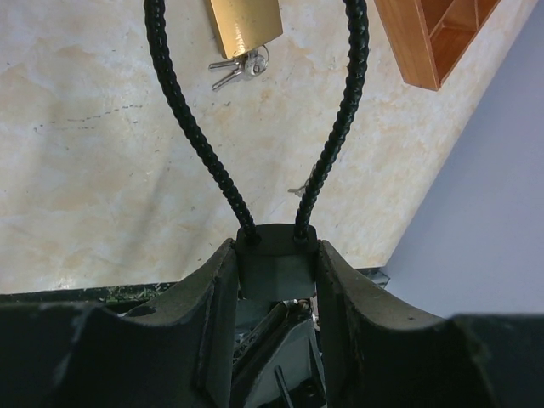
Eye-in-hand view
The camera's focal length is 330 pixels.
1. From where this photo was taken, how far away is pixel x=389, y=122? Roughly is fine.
47 cm.
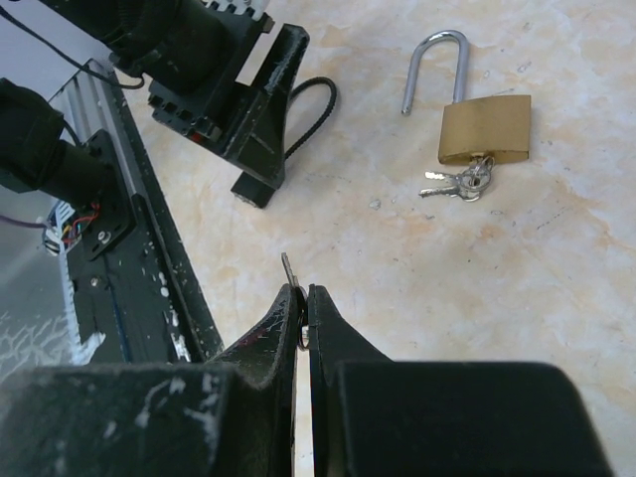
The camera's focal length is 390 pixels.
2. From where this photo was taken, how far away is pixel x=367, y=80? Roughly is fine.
34 cm.
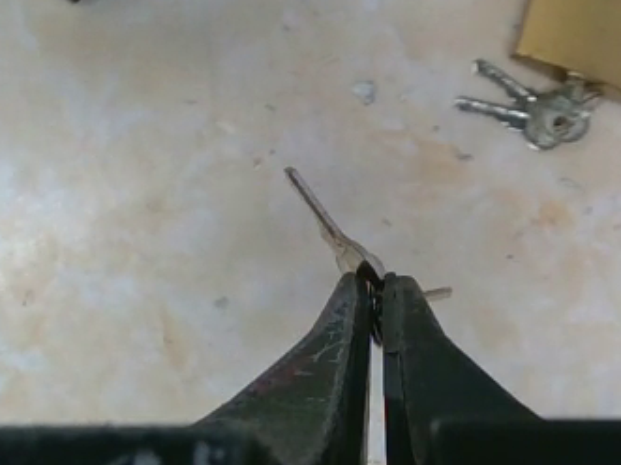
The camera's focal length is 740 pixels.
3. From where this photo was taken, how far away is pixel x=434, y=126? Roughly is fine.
27 cm.
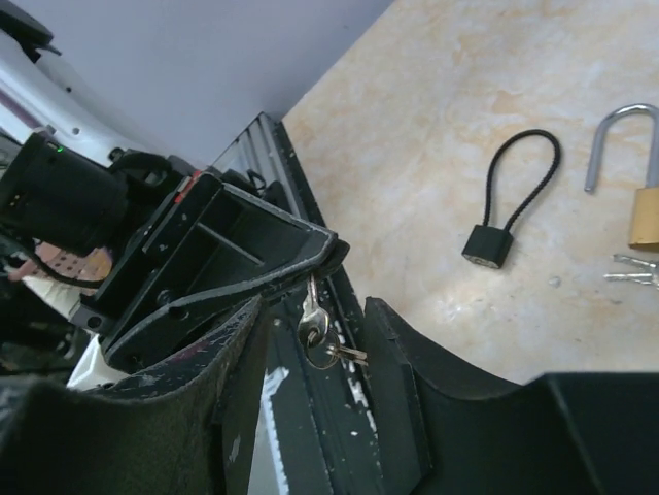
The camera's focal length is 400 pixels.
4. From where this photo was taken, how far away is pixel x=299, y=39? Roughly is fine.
69 cm.
